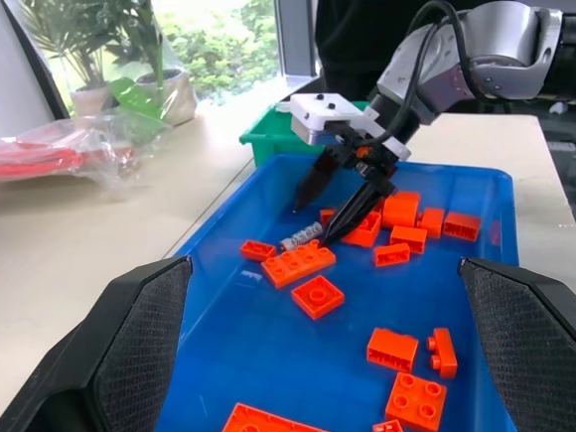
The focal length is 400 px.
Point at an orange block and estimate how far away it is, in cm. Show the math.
Position in the image: (416, 399)
Edges: (391, 395), (442, 412)
Size in the image = √((442 − 391)² + (412 − 395)²) = 54 px
Actual size ≈ 2.8 cm
Distance from the camera = focal length × actual size ÷ size in the image = 400 × 2.8 ÷ 54 = 20.7 cm
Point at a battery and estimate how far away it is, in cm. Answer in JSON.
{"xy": [311, 232], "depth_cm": 37.1}
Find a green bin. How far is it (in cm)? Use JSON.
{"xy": [271, 136], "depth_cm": 42.8}
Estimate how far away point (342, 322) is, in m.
0.293
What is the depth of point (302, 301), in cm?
30.1
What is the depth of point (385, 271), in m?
0.333
